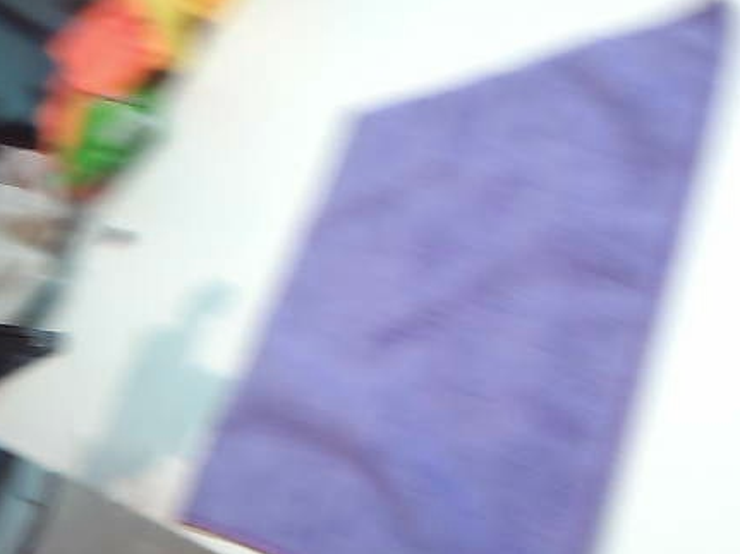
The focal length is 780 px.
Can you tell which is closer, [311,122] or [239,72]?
[311,122]

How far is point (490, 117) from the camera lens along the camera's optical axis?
1.401 ft

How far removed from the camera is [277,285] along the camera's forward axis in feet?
1.720

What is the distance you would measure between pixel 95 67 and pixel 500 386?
2.506 feet

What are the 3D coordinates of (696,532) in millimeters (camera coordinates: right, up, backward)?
(103, -80, -241)

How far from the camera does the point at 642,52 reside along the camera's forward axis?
0.361 m

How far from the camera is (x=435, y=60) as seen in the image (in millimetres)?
506

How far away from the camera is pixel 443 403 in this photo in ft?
1.153

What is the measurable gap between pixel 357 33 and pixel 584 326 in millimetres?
383

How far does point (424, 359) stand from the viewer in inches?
14.81

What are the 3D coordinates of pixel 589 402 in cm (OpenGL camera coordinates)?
(8.4, -4.8, -29.3)

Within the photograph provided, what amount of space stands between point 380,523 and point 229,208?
36.0 centimetres

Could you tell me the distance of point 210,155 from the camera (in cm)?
73.1

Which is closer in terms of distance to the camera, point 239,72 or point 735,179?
point 735,179

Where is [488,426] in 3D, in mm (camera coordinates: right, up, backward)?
(50, -63, -326)

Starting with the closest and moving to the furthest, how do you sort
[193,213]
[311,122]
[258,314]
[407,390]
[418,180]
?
[407,390] → [418,180] → [258,314] → [311,122] → [193,213]

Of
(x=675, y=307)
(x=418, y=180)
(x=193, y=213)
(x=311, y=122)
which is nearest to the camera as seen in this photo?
(x=675, y=307)

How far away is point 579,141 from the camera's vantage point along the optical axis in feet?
1.197

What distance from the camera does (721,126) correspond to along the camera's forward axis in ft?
1.010

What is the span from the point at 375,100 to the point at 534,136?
180mm

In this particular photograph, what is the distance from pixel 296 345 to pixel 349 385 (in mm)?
68

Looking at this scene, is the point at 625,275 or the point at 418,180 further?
the point at 418,180

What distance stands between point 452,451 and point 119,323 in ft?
1.492
